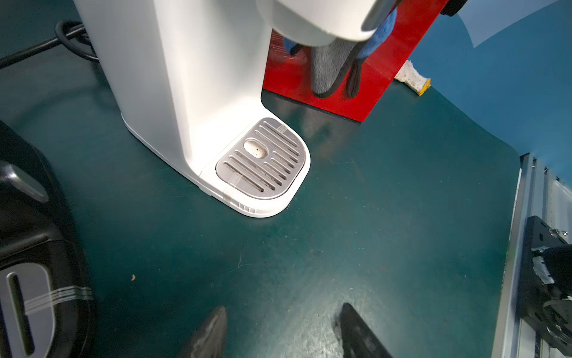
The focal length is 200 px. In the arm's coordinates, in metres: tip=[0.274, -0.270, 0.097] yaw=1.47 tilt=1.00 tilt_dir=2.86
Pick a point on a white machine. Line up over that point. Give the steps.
White machine: pixel (181, 52)
Where the gripper would land: (255, 299)
Gap right in the picture ≈ -0.065 m
Gap up in the picture ≈ 0.110 m
Picture right, in the arm's axes = (cos(yaw), sin(yaw)) = (cos(1.47), sin(1.47)) = (0.101, 0.995)
Picture up, in the arm's axes = (-sin(yaw), cos(yaw)) = (-0.995, 0.101)
Move = gap right · picture right + gap up · picture up = -0.065 · (0.101, 0.995) + 0.110 · (-0.995, 0.101) = (-0.116, -0.054) m
Target = tip + move = (0.274, -0.270) + (-0.116, -0.054) = (0.158, -0.324) m
Distance to move = √((-0.116)² + (-0.054)²) = 0.128 m
Lined up to begin with (within 0.02 m)? 0.128 ≥ 0.02, so no
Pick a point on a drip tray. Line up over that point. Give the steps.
Drip tray: pixel (261, 166)
Where the gripper would land: (255, 299)
Gap right in the picture ≈ -0.005 m, ignoring height (the point only appears right of the landing spot because of the viewpoint)
Gap up in the picture ≈ 0.108 m
Picture right, in the arm's axes = (cos(yaw), sin(yaw)) = (cos(1.47), sin(1.47)) = (0.101, 0.995)
Picture up, in the arm's axes = (-sin(yaw), cos(yaw)) = (-0.995, 0.101)
Move = gap right · picture right + gap up · picture up = -0.005 · (0.101, 0.995) + 0.108 · (-0.995, 0.101) = (-0.108, 0.006) m
Target = tip + move = (0.274, -0.270) + (-0.108, 0.006) = (0.166, -0.264) m
Distance to move = √((-0.108)² + 0.006²) = 0.108 m
Lined up to begin with (within 0.02 m)? 0.108 ≥ 0.02, so no
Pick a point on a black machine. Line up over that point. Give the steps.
Black machine: pixel (46, 296)
Where the gripper would land: (255, 299)
Gap right in the picture ≈ -0.131 m
Gap up in the picture ≈ 0.001 m
Picture right, in the arm's axes = (cos(yaw), sin(yaw)) = (cos(1.47), sin(1.47)) = (0.101, 0.995)
Picture up, in the arm's axes = (-sin(yaw), cos(yaw)) = (-0.995, 0.101)
Move = gap right · picture right + gap up · picture up = -0.131 · (0.101, 0.995) + 0.001 · (-0.995, 0.101) = (-0.014, -0.130) m
Target = tip + move = (0.274, -0.270) + (-0.014, -0.130) = (0.260, -0.400) m
Distance to move = √((-0.014)² + (-0.130)²) = 0.131 m
Lined up to begin with (within 0.02 m)? 0.131 ≥ 0.02, so no
